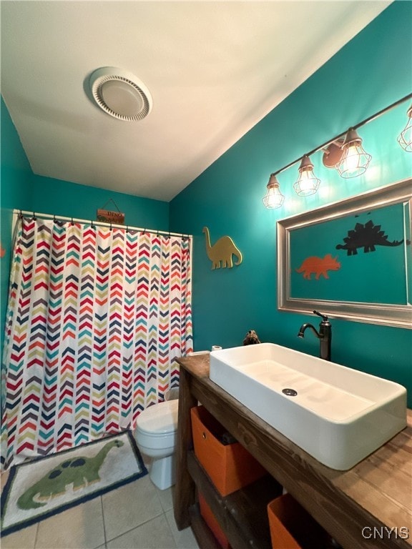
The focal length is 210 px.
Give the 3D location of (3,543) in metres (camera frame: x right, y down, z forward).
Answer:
(-1.02, 1.35, 1.06)

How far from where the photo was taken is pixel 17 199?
5.38ft

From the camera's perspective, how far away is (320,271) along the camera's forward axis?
1072 millimetres

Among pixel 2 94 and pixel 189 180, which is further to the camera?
pixel 189 180

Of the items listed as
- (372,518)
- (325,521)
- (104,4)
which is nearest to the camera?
(372,518)

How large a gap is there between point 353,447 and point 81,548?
1446mm

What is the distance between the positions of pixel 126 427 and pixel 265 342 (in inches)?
60.3

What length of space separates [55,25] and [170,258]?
1.58m

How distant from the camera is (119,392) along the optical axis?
6.11 ft

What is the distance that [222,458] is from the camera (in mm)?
856

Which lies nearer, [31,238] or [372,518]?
[372,518]

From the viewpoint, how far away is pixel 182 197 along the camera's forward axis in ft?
8.33

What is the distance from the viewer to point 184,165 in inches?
79.4

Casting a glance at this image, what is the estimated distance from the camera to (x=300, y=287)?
45.6 inches

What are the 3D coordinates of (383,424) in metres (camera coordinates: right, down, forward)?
(0.48, 0.41, 0.57)

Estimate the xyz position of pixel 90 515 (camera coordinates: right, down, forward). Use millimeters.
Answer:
(-652, 1363, 1192)

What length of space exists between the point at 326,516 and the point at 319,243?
0.98 m

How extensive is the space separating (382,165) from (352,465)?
3.41ft

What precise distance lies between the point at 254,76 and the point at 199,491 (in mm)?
2133

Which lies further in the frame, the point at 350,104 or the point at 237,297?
the point at 237,297

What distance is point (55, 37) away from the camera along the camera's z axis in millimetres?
976

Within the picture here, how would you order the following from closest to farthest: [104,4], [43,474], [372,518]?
1. [372,518]
2. [104,4]
3. [43,474]

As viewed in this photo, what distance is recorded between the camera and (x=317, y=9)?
878 mm
